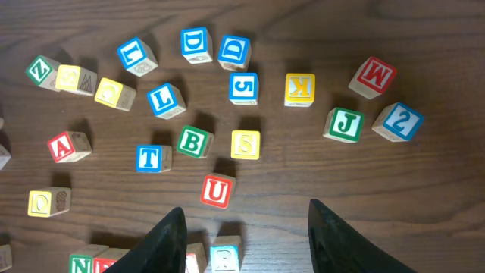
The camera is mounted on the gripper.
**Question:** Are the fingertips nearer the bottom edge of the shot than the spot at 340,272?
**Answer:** no

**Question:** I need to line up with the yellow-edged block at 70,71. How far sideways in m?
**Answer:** 0.210 meters to the left

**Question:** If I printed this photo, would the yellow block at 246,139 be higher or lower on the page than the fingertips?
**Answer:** higher

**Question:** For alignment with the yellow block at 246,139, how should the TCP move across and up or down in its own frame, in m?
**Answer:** 0.006 meters to the right, 0.042 meters down

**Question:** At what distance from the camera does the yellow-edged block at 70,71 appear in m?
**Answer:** 0.298 meters

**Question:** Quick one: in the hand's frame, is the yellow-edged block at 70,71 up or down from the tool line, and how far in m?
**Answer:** 0.018 meters up

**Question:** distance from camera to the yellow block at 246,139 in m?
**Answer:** 0.263 meters

